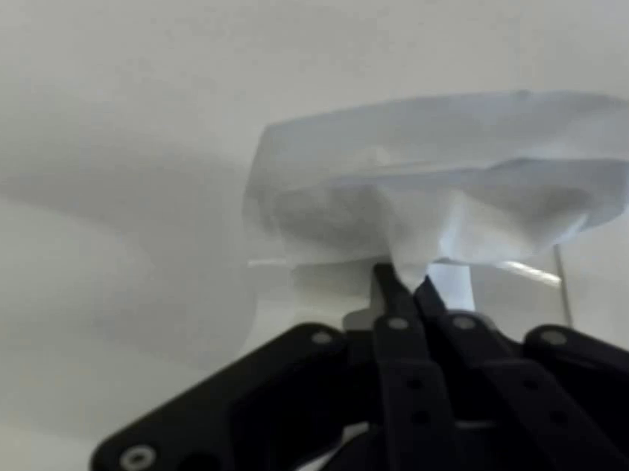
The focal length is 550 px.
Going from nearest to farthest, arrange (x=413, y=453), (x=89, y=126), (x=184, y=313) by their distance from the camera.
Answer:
(x=413, y=453), (x=89, y=126), (x=184, y=313)

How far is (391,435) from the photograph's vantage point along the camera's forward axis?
84 millimetres

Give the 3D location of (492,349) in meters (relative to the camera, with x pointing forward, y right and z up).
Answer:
(0.117, 0.038, -0.024)

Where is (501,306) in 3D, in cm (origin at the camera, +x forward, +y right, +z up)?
(24.4, 8.2, -3.2)

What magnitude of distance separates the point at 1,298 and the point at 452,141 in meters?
0.16

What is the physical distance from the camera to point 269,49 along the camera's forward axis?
191 millimetres

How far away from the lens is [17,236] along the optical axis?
187mm

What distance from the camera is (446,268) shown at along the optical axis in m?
0.17

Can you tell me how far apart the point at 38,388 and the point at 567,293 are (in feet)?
0.74

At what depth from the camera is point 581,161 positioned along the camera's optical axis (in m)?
0.16

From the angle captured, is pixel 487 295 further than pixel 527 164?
Yes

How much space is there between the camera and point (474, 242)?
0.17 m

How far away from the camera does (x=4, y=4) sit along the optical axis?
0.551ft

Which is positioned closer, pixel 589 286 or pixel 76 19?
pixel 76 19

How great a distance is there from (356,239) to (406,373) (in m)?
0.07

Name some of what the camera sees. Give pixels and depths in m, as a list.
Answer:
- white table (3,82): 0.174 m

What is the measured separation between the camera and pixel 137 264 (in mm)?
200

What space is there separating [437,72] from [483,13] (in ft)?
0.09
